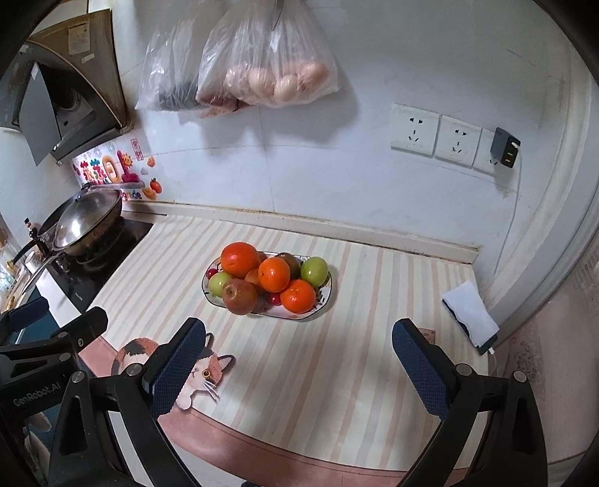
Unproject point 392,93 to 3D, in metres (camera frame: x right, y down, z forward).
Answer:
(0.166, -0.284, 0.312)

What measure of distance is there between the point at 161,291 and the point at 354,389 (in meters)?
0.48

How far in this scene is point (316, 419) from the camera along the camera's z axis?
0.30 metres

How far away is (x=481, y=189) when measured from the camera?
1.203 ft

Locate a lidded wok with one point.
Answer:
(84, 221)

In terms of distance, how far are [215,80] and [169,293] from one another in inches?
18.47

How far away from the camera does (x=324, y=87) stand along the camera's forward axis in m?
0.30

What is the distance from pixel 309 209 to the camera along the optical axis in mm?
566

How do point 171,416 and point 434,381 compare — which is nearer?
point 434,381

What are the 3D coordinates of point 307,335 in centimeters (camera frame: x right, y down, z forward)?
(1.7, 14.9, 41.2)

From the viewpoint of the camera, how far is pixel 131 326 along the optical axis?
0.43 metres

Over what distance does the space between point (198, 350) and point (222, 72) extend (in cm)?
39.9

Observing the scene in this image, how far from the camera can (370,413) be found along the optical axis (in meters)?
0.30

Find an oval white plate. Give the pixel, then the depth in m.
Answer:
(324, 300), 0.433 m

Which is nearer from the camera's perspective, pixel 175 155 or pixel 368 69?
pixel 368 69

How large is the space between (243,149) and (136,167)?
0.47 metres

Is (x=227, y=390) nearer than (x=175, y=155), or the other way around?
(x=227, y=390)

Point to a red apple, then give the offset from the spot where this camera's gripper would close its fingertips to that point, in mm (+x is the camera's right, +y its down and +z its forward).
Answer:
(239, 296), offset (-100, 34, 249)

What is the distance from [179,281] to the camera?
0.52 meters

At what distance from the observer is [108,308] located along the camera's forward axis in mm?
460
